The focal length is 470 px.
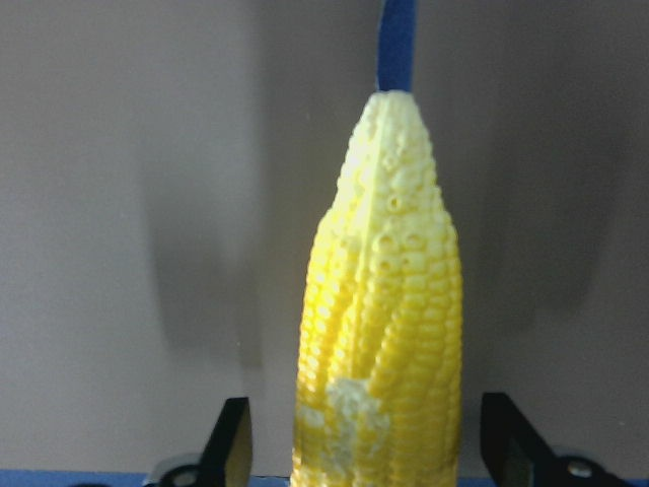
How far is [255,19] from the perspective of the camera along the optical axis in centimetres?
13.2

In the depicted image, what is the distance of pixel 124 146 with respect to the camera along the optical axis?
5.61 inches

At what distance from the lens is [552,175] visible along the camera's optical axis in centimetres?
14.4

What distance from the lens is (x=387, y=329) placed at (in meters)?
0.113

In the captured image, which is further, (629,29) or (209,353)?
(209,353)

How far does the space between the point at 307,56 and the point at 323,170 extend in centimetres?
3.3

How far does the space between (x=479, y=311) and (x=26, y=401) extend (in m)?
0.165

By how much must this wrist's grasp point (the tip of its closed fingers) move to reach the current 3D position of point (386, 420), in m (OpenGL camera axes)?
(0.002, 0.014, 0.043)

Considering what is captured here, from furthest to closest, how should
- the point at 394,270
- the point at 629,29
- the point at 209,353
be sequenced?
the point at 209,353 → the point at 629,29 → the point at 394,270

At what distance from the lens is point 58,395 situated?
0.170m

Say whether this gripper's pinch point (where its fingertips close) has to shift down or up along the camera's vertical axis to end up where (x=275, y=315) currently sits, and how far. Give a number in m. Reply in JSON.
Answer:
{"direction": "up", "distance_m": 0.034}

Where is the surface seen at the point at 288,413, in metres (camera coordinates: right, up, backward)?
(-0.014, -0.061, -0.171)

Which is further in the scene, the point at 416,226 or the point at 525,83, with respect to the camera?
the point at 525,83

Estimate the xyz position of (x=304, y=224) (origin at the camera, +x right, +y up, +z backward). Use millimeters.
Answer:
(-7, 7, -150)

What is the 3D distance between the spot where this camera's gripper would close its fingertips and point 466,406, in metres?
0.039

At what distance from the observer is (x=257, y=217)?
149 millimetres

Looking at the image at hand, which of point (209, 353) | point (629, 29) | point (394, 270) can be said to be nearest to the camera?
point (394, 270)

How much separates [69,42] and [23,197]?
5.0 centimetres

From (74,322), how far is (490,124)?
150 mm

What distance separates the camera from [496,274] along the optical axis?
0.507ft

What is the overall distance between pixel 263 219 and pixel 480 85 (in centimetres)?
7.6

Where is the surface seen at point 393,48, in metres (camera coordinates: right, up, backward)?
(0.019, 0.056, -0.133)

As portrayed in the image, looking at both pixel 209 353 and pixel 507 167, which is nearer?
pixel 507 167

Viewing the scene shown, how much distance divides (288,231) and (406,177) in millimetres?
51

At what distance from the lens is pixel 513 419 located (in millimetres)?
131

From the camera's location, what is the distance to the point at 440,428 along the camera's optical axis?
12.2 centimetres

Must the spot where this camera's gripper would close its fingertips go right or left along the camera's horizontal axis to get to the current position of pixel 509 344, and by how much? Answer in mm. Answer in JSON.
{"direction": "right", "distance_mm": 50}
